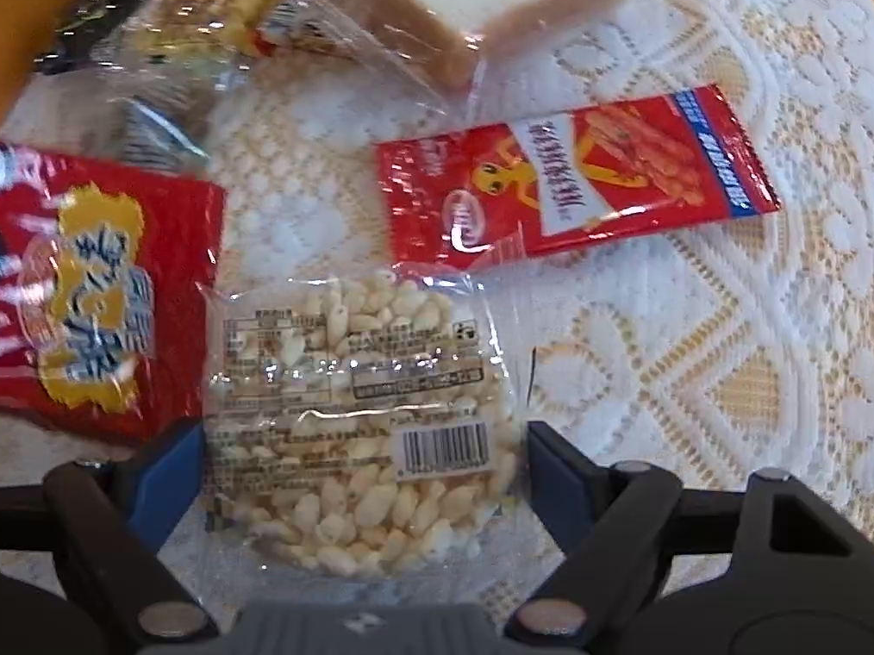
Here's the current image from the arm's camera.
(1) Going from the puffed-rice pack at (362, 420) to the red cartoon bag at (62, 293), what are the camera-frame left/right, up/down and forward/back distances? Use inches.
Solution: left by 3.3, up by 0.9, forward by 1.5
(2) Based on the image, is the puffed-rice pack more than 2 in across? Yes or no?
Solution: Yes
